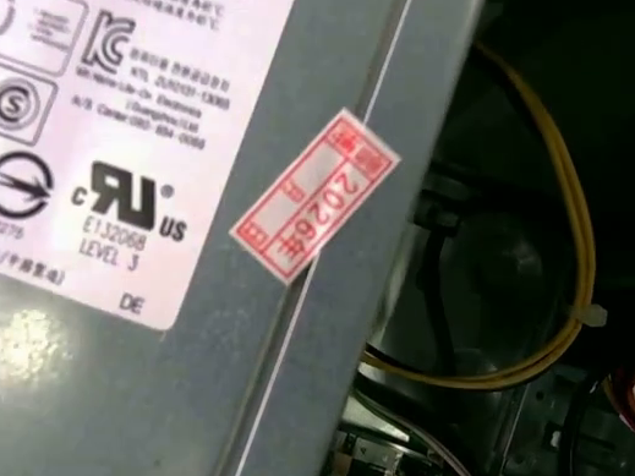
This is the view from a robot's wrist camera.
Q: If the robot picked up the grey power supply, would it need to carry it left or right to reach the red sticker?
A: right
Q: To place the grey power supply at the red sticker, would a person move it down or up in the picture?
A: up
